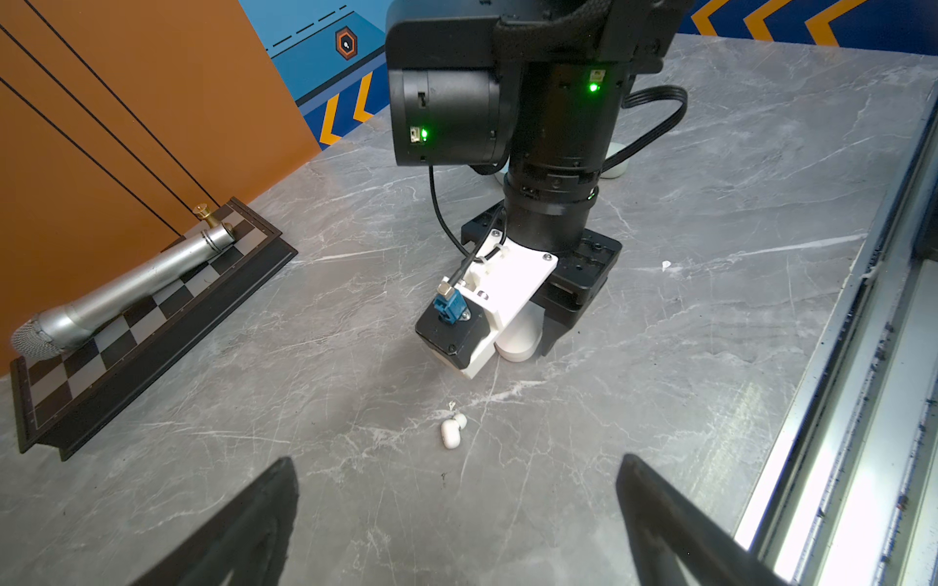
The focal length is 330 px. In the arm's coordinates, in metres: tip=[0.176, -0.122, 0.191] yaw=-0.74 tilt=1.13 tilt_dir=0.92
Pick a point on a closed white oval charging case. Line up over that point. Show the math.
Closed white oval charging case: at (518, 340)
Going straight down, the gripper lands at: (510, 523)
Error right in the image ≈ 0.021 m
Error up in the image ≈ 0.126 m
Image right, in the arm's axes = (cos(yaw), sin(yaw)) = (cos(-0.74), sin(-0.74)) = (0.738, -0.674)
Image up, in the arm's axes = (-sin(yaw), cos(yaw)) = (0.674, 0.738)
Move = error right × image right + error up × image up = 0.021 × (0.738, -0.674) + 0.126 × (0.674, 0.738) = (0.100, 0.079) m
New position = tip + move = (0.176, -0.122) + (0.100, 0.079) = (0.276, -0.043) m
Length of the move = √(0.100² + 0.079²) = 0.127 m
Lined up before moving (within 0.02 m)? 0.127 ≥ 0.02, so no
